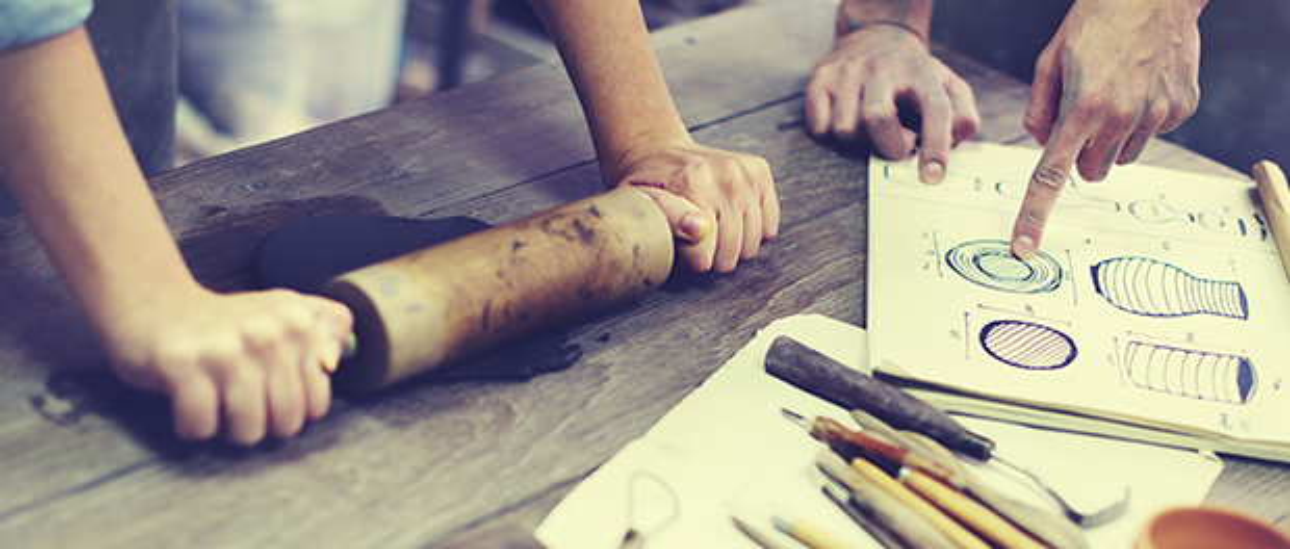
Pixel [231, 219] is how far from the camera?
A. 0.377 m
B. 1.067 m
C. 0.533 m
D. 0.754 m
D. 0.754 m
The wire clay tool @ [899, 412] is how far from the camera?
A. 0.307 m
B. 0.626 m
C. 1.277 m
B. 0.626 m
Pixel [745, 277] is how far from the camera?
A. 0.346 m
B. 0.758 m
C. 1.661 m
B. 0.758 m
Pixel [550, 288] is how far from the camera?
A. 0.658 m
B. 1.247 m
A. 0.658 m
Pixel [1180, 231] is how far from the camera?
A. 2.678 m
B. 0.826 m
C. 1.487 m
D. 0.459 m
B. 0.826 m
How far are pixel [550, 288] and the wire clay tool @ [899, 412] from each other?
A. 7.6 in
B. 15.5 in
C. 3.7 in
A. 7.6 in
